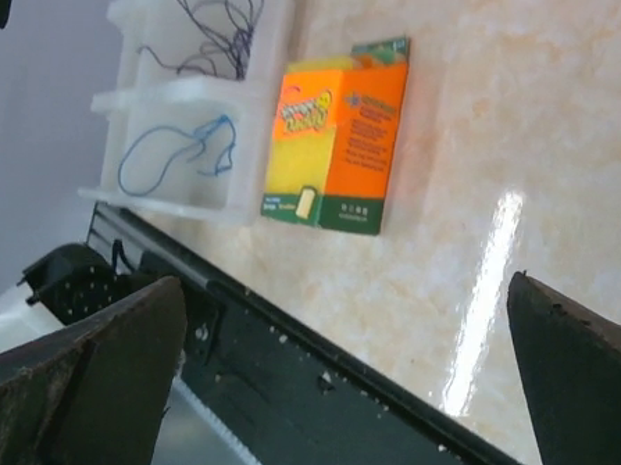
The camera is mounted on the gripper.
**Question:** I'm aiming for the orange box at (338, 117): left or right from here? Answer in JSON.
**Answer:** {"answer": "left"}

**Question:** 10 inches forward along the gripper axis — would that still leave it short of the orange box at (338, 117)? Answer in JSON.
**Answer:** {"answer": false}

